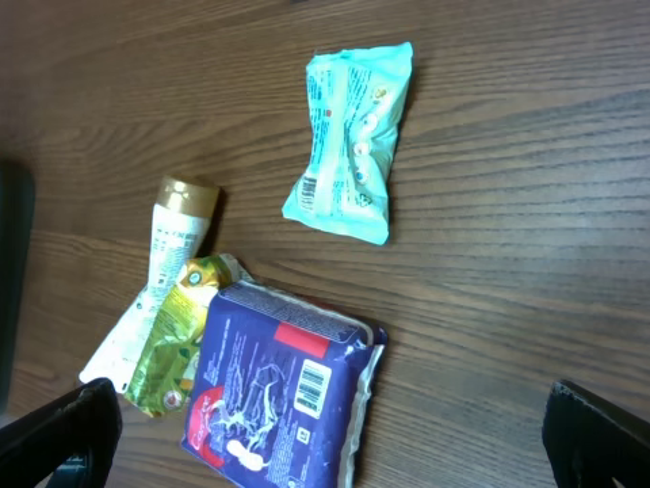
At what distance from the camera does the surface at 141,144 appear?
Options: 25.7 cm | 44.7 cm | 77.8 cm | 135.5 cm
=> 44.7 cm
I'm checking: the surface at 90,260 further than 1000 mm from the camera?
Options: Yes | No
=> No
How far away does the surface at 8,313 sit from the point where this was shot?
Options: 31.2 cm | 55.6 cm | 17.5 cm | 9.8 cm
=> 55.6 cm
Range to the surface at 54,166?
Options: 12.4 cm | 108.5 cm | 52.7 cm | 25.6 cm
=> 52.7 cm
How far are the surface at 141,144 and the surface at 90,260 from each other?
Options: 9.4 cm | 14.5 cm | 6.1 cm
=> 14.5 cm
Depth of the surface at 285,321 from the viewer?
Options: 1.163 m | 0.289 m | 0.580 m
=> 0.289 m
